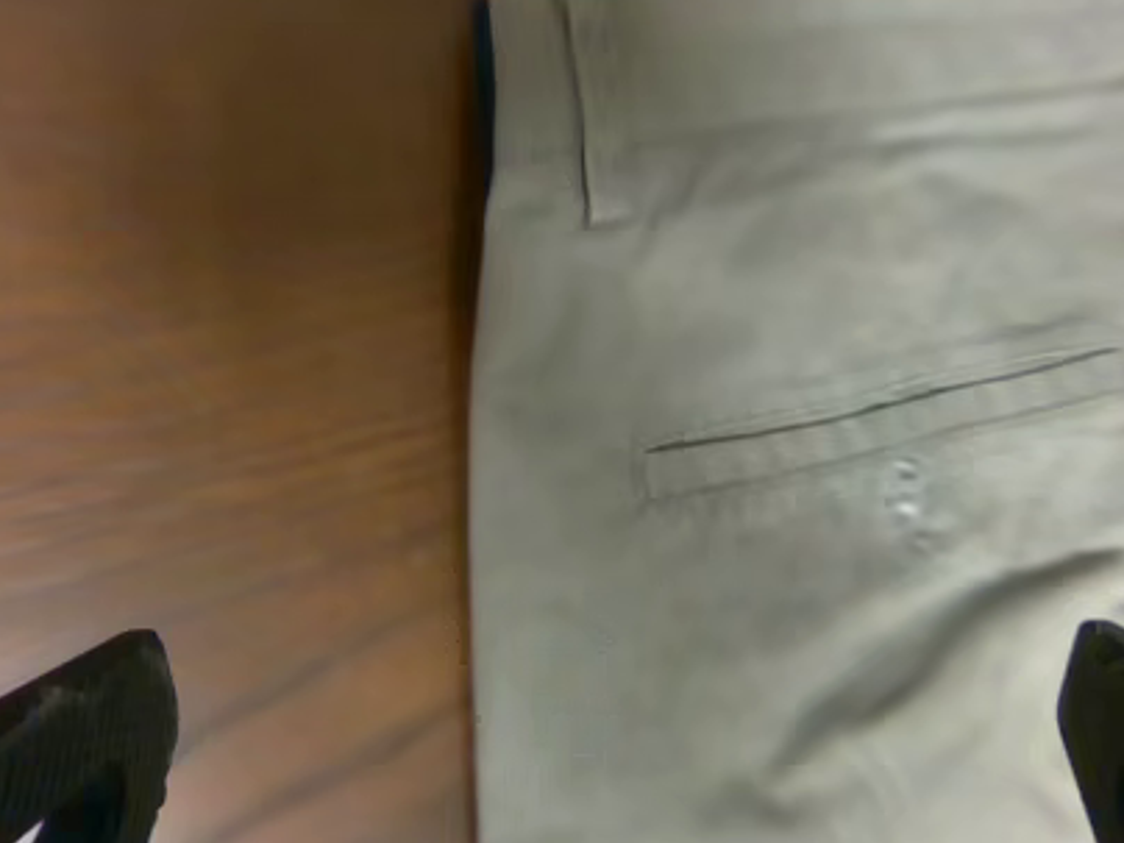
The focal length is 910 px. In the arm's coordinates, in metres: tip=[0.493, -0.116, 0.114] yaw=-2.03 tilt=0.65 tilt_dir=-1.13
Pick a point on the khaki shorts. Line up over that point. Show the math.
Khaki shorts: pixel (911, 385)
Going straight down, the gripper lands at: (379, 553)
Offset right in the picture ≈ 0.117 m
Offset up in the picture ≈ 0.041 m
Picture right, in the arm's axes = (cos(yaw), sin(yaw)) = (cos(-2.03), sin(-2.03)) = (-0.443, -0.896)
Picture up, in the arm's axes = (-sin(yaw), cos(yaw)) = (0.896, -0.443)
Move = offset right · picture right + offset up · picture up = 0.117 · (-0.443, -0.896) + 0.041 · (0.896, -0.443) = (-0.015, -0.123) m
Target = tip + move = (0.493, -0.116) + (-0.015, -0.123) = (0.478, -0.239) m
Length of the move = √((-0.015)² + (-0.123)²) = 0.124 m
Lined up before the move (within 0.02 m)? 0.124 ≥ 0.02, so no
